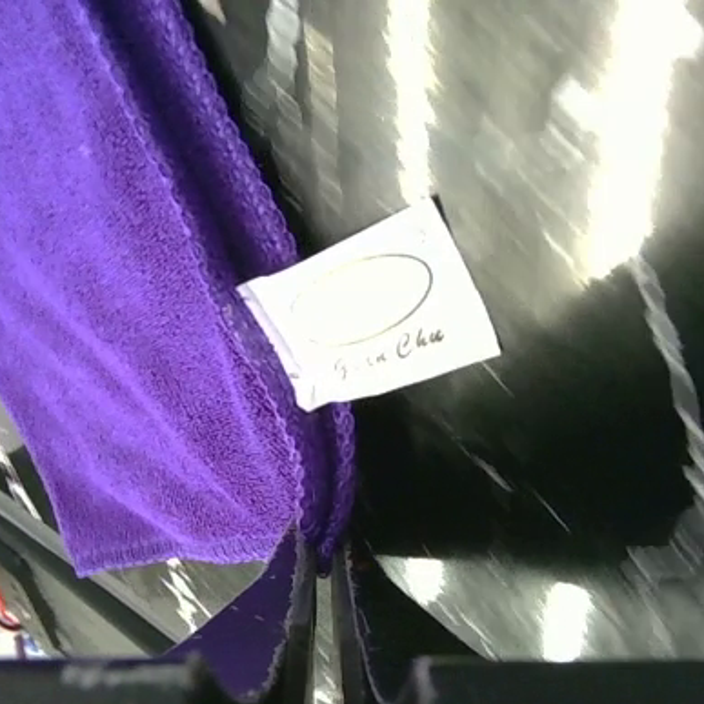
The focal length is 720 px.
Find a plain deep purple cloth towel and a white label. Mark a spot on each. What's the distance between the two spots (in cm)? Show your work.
Plain deep purple cloth towel: pixel (48, 150), depth ≈ 14.0 cm
White label: pixel (375, 317), depth ≈ 10.9 cm
Difference in the image plane ≈ 7.4 cm
Depth difference = 14.0 − 10.9 = 3.1 cm
Straight-line distance = √(difference in the image plane² + depth difference²) = √(7.4² + 3.1²) = 8.0 cm
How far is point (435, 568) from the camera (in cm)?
13.7
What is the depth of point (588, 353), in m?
0.09
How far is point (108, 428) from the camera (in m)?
0.18
